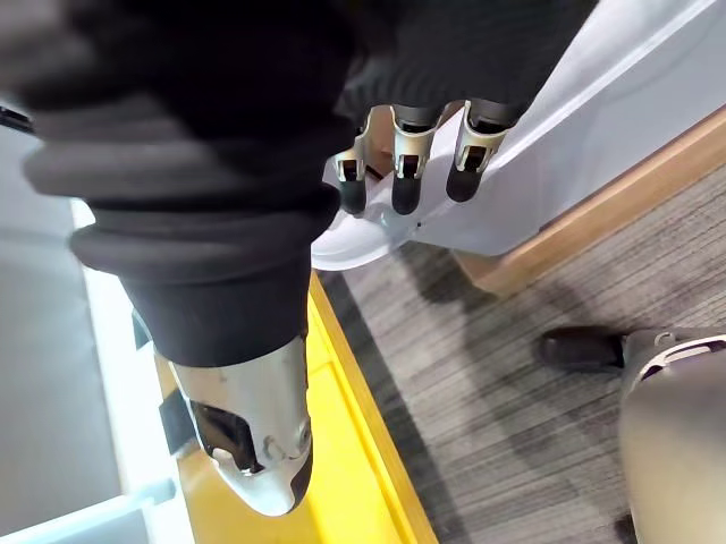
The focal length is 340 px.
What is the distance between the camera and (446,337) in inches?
25.68

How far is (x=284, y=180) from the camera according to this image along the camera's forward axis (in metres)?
0.053

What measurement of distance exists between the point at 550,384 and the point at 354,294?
1.344 ft

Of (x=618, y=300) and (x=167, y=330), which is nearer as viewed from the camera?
(x=167, y=330)

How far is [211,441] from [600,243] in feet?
2.082

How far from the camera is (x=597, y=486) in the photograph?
1.666 feet

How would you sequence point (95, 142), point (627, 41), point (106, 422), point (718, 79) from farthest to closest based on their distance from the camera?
point (106, 422) → point (718, 79) → point (627, 41) → point (95, 142)

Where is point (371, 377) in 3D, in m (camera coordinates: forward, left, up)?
(0.728, -0.034, -0.200)

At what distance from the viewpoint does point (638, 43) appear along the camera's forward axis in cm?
15.5

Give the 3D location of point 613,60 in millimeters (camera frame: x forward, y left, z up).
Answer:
(161, -121, 105)

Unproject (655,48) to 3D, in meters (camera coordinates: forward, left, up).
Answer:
(0.159, -0.141, 0.110)

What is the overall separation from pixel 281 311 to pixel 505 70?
6.9 cm

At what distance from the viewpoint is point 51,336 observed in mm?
910

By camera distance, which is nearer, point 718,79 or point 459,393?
point 718,79

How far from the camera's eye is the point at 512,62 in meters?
0.071

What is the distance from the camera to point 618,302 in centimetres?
52.2

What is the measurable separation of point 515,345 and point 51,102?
639mm

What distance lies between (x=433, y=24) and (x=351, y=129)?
0.021m

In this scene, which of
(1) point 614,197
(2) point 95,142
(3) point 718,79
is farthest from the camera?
(1) point 614,197

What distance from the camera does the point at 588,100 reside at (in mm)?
175

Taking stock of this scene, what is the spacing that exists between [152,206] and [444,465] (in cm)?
69.8

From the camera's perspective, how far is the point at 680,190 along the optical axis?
497 mm

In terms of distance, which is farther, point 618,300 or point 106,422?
point 106,422
